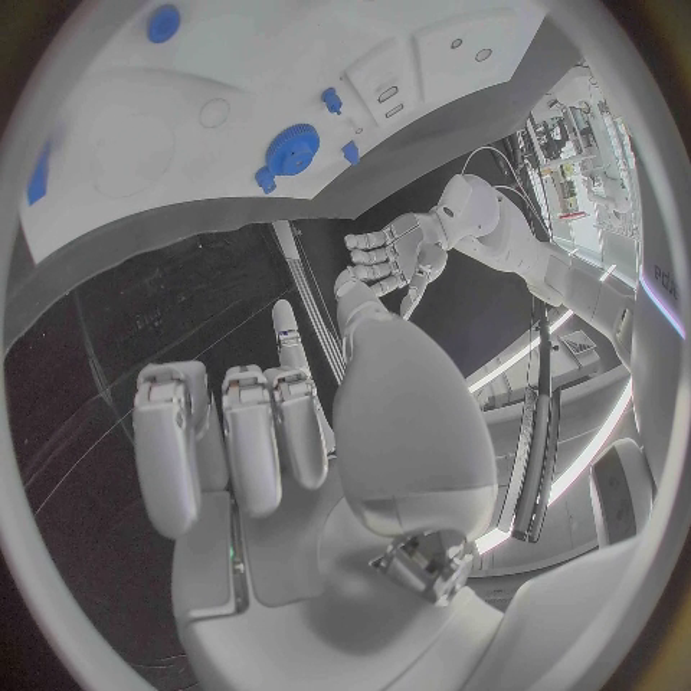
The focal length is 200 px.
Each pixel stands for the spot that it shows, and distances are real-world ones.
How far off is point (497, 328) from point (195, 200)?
1486mm

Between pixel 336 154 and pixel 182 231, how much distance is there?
0.738 feet

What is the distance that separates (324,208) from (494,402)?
3.812 meters

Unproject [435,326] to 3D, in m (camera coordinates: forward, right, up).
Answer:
(1.089, 0.581, 0.101)

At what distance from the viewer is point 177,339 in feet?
1.659

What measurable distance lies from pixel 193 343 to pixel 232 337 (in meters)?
0.151

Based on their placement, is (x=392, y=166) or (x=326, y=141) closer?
(x=326, y=141)

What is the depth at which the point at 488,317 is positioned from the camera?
1.015 m

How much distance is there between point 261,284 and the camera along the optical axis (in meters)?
0.802

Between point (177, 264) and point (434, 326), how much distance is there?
1.275 meters

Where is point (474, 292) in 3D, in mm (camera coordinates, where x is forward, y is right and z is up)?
(981, 807, 259)

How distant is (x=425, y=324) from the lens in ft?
3.590

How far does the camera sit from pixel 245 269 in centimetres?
73.6

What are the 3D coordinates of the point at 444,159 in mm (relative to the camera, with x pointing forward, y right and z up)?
(428, 315, 454)

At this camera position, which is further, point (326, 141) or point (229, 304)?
point (229, 304)

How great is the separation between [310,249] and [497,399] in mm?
3585

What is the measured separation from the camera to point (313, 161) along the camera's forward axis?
0.222 metres

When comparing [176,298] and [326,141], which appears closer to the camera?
[326,141]

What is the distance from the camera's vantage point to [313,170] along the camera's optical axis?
24.3 cm

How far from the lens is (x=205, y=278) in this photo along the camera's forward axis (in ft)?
1.943

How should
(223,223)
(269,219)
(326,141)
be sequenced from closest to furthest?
1. (326,141)
2. (223,223)
3. (269,219)

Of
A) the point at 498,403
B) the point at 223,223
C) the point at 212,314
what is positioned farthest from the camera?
the point at 498,403

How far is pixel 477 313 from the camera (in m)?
1.017
